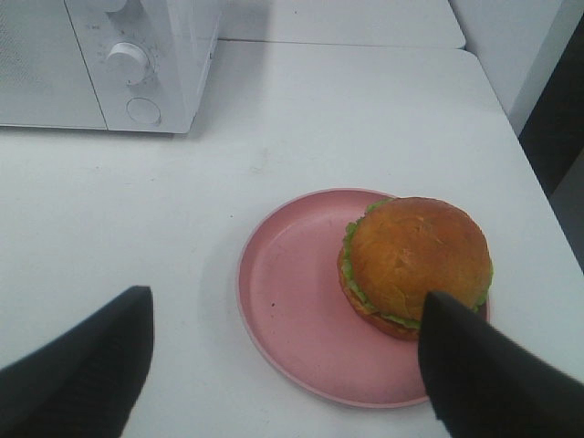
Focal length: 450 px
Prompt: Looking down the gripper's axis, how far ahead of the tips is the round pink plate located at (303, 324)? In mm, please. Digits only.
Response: 208

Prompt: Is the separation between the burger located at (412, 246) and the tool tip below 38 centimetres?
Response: Yes

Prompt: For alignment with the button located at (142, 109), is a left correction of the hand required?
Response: Yes

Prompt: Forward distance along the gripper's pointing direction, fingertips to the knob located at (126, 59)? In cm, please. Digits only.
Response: 36.0

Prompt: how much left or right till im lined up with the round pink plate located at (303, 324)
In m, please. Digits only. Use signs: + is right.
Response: +0.013

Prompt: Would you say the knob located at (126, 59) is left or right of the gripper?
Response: left

